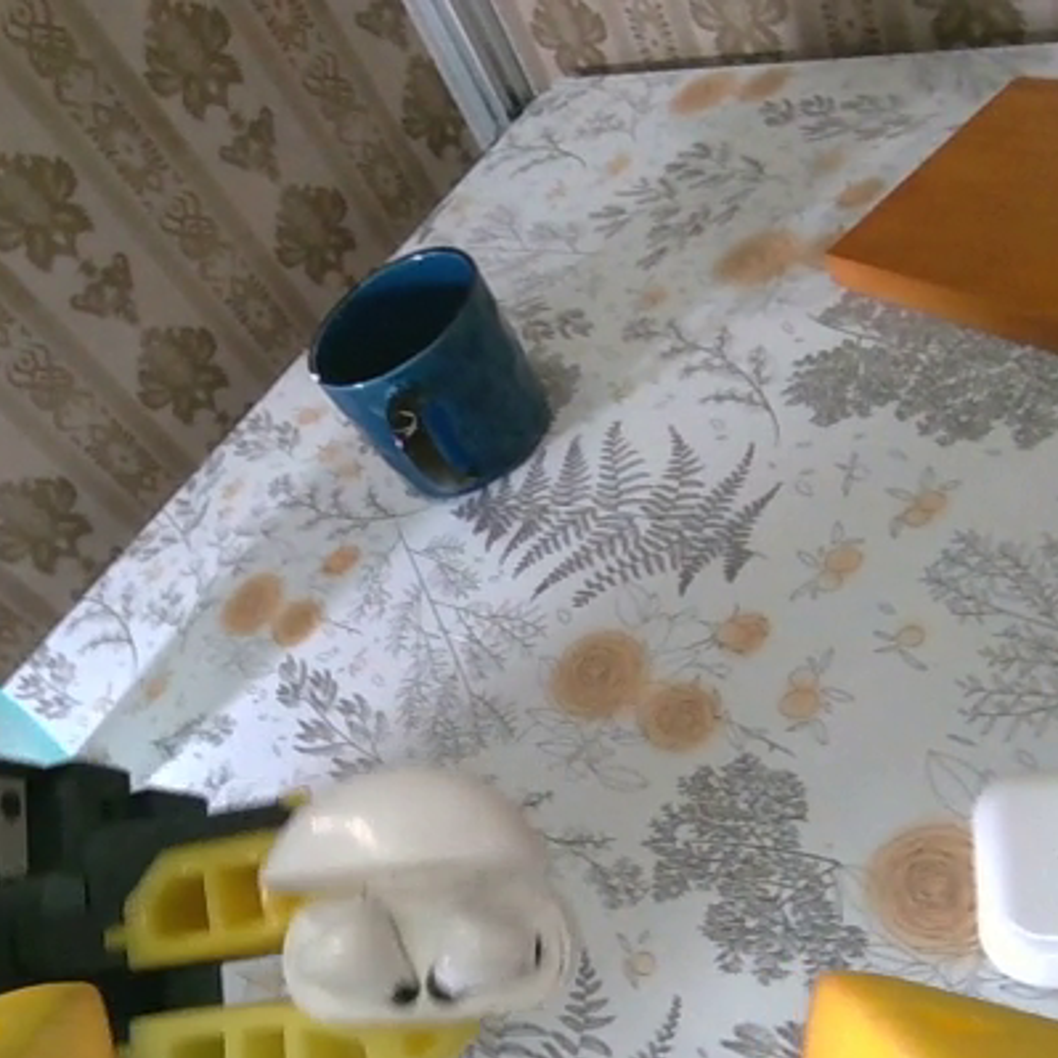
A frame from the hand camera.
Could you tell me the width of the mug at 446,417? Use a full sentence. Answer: The real-world width of the mug at 446,417 is close to 8.2 cm.
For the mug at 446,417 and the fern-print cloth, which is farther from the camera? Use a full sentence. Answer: Ranking the mug at 446,417 and the fern-print cloth by depth, the farther comes out as the mug.
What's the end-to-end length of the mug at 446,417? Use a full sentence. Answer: The actual length of the mug at 446,417 is close to 11.6 cm.
